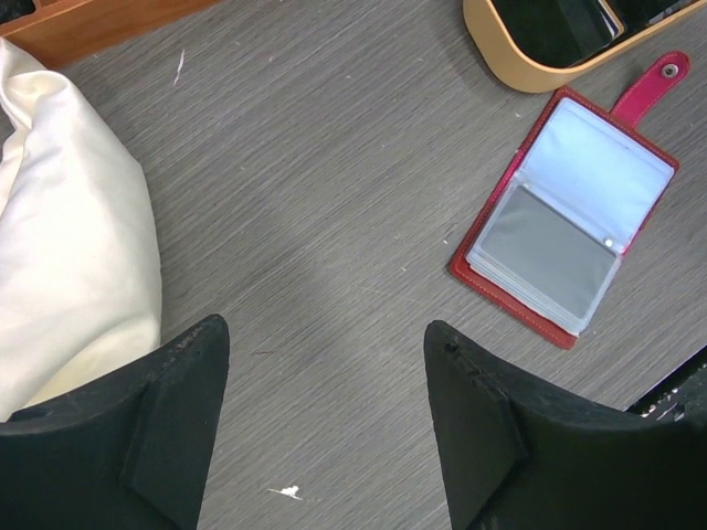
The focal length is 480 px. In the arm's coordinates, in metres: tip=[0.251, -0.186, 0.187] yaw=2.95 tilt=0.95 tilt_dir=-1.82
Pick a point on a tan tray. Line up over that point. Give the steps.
Tan tray: at (533, 77)
Where the gripper would land: (308, 315)
Offset right in the image ~ 0.142 m
Offset up in the image ~ 0.151 m
Image right, in the arm's axes = (cos(yaw), sin(yaw)) = (cos(2.95), sin(2.95)) = (-0.982, 0.190)
Image up, in the arm's axes = (-sin(yaw), cos(yaw)) = (-0.190, -0.982)
Move = offset right * image right + offset up * image up = 0.142 * (-0.982, 0.190) + 0.151 * (-0.190, -0.982) = (-0.168, -0.121) m
Target = tip + move = (0.251, -0.186) + (-0.168, -0.121) = (0.083, -0.307) m
Distance to move = sqrt((-0.168)**2 + (-0.121)**2) = 0.207 m
Lined up already (within 0.02 m)? 0.207 >= 0.02, so no
